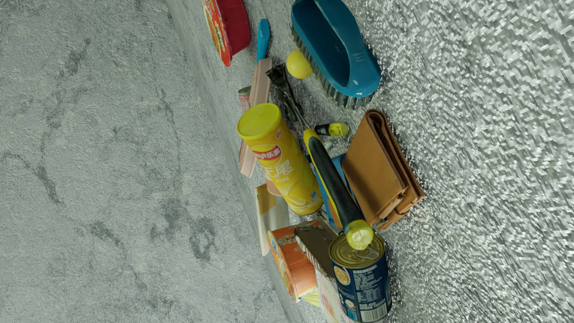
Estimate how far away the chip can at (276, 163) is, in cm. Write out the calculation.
Edge pixels: (251, 107), (308, 214)
Physical span parallel to the image plane ≈ 19.9 cm
Span in the image = √((308 - 251)² + (214 - 107)²) = 121 px
Focal length ≈ 410 px
Depth = focal length · physical span / span in the image = 410 · 19.9 / 121 = 67.4 cm
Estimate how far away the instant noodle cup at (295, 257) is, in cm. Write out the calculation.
Edge pixels: (297, 224), (297, 302)
Physical span parallel to the image plane ≈ 15.8 cm
Span in the image = 302 - 224 = 78 px
Depth = focal length · physical span / span in the image = 410 · 15.8 / 78 = 83.1 cm
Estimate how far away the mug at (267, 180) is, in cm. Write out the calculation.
Edge pixels: (293, 129), (270, 193)
Physical span parallel to the image plane ≈ 13.4 cm
Span in the image = √((293 - 270)² + (193 - 129)²) = 68 px
Depth = focal length · physical span / span in the image = 410 · 13.4 / 68 = 80.8 cm
